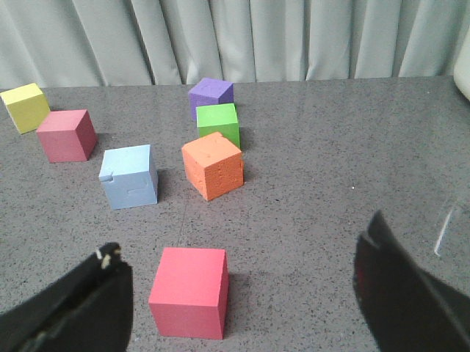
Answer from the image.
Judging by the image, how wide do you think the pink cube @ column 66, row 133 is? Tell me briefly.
Probably around 8.6 centimetres.
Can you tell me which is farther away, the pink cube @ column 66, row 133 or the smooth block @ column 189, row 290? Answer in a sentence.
The pink cube is more distant.
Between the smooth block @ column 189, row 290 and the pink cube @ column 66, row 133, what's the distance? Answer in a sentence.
That's roughly 35.0 centimetres.
